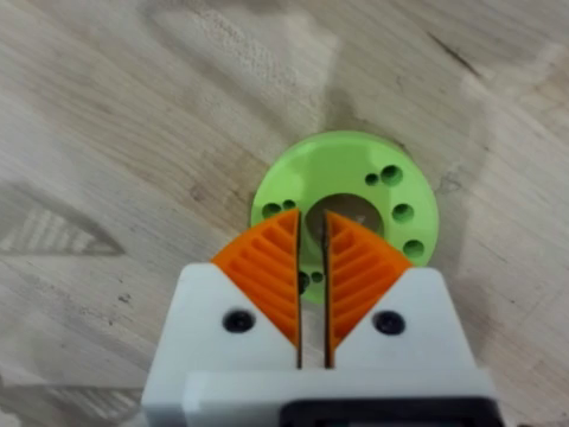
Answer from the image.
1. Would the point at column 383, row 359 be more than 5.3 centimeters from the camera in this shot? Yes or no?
Yes
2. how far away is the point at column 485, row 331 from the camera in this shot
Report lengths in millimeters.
Around 241 millimeters
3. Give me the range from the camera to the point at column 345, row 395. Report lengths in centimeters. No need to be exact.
Around 10 centimeters
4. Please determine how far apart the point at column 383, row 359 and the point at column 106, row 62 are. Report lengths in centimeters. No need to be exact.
Around 18 centimeters
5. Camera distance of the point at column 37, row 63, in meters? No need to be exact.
Around 0.21 meters
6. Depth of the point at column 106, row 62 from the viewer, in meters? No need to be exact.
Around 0.20 meters
